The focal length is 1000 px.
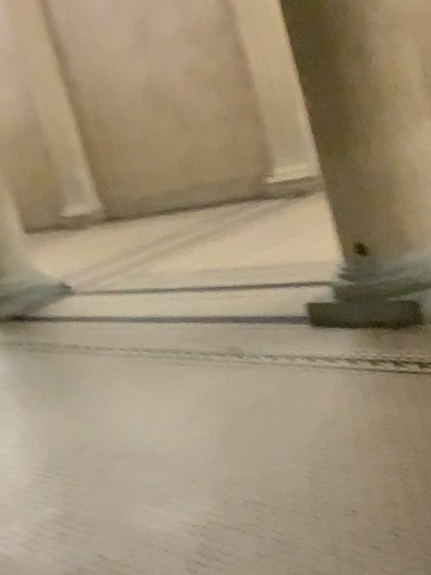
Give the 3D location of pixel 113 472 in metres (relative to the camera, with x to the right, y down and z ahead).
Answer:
(-0.37, 0.68, 3.61)

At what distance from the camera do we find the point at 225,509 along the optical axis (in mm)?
3051

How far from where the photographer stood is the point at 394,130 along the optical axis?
4.73m

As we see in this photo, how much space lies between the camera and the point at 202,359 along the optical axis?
187 inches

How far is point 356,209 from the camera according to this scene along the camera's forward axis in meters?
4.78

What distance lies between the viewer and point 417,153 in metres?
4.82

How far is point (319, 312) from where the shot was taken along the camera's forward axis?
486 centimetres

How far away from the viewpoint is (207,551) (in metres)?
2.81

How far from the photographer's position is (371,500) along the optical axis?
2.87 meters

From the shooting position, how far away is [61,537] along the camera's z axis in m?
3.15
